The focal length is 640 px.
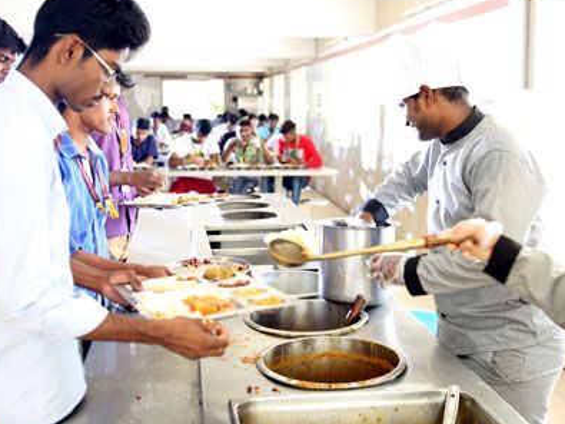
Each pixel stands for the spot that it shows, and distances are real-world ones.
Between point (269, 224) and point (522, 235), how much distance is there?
5.43 feet

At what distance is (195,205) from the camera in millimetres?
4076

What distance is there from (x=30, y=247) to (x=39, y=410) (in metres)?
0.37

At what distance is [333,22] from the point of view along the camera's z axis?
24.5 ft

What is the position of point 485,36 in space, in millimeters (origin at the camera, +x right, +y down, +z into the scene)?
(1534, -1323, 4741)

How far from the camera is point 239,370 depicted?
4.94 feet

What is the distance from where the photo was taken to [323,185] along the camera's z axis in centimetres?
1159

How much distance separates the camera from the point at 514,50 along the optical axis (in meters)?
4.11

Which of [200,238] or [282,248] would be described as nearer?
[282,248]

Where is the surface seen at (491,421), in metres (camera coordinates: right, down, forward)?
(0.41, 0.41, 1.26)

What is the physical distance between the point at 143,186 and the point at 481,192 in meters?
2.19

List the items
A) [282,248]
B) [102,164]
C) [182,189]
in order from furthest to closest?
[182,189]
[102,164]
[282,248]

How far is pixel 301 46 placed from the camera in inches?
421

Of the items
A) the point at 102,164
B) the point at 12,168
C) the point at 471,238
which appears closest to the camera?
the point at 12,168

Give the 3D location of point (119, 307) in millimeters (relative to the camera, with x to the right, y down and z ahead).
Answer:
(-538, 314, 2124)

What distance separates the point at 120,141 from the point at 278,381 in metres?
2.94

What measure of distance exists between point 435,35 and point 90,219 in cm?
124

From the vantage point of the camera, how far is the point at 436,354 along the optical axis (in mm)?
1598

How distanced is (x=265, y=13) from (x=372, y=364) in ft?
20.5

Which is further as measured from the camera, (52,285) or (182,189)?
(182,189)

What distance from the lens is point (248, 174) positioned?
719 centimetres

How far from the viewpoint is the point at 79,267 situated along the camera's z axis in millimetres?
1776

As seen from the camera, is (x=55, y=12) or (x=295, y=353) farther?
(x=295, y=353)
